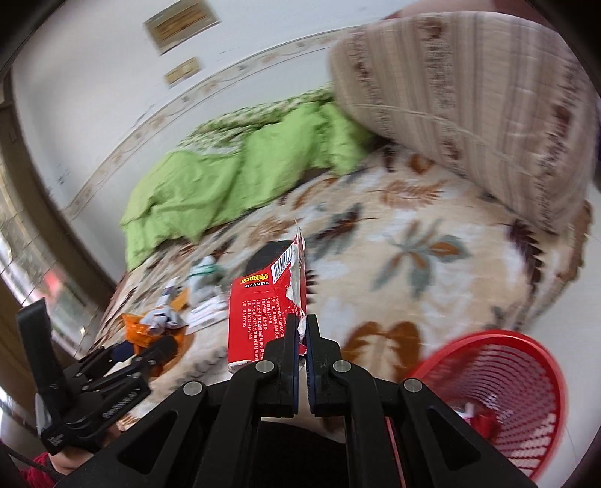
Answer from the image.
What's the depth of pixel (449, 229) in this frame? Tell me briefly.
The depth at pixel (449, 229) is 314mm.
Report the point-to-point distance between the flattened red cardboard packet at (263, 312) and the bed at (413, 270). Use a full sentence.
Measured point to point, the flattened red cardboard packet at (263, 312) and the bed at (413, 270) are 238mm apart.
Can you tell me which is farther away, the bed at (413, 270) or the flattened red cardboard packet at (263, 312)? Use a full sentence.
Of the bed at (413, 270) and the flattened red cardboard packet at (263, 312), the camera is farther from the bed.
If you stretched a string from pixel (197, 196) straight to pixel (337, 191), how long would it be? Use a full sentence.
The actual distance between pixel (197, 196) and pixel (337, 191) is close to 463mm.
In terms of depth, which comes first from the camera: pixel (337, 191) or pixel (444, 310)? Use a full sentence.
Looking at pixel (337, 191) and pixel (444, 310), the camera sits closer to pixel (444, 310).
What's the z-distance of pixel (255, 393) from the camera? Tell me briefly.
Pixel (255, 393) is at a depth of 68mm.
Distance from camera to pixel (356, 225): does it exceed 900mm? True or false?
False
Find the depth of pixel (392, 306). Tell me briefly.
The distance from the camera to pixel (392, 306) is 269mm.
